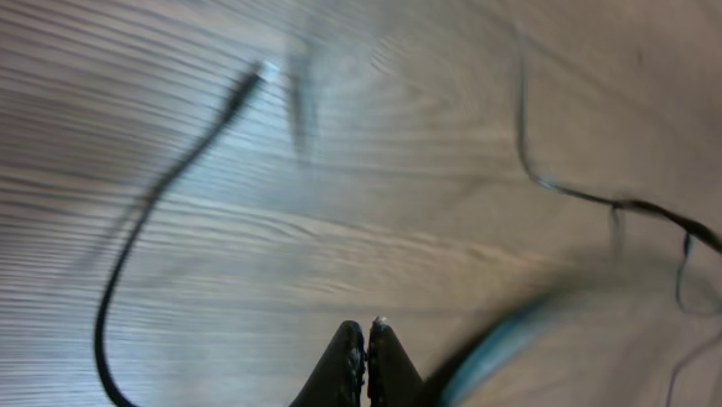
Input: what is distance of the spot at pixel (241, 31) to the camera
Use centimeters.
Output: Depth: 26.2 centimeters.
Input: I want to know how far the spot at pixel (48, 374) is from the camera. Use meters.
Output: Approximately 0.256 meters.
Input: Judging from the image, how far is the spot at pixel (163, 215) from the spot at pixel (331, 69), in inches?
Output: It's about 6.1 inches.
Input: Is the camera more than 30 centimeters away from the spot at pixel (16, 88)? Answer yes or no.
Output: no
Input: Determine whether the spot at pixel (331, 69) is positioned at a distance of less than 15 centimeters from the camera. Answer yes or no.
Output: no
